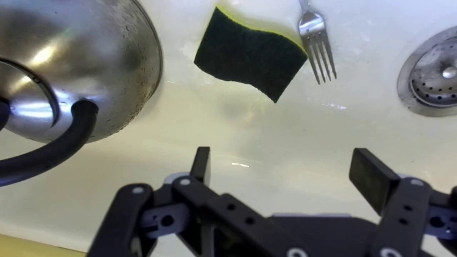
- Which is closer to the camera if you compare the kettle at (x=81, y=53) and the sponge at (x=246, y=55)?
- The kettle
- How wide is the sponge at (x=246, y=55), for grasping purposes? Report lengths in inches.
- 2.7 inches
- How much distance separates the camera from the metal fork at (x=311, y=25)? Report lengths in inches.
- 11.2 inches
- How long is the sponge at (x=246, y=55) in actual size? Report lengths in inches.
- 4.6 inches
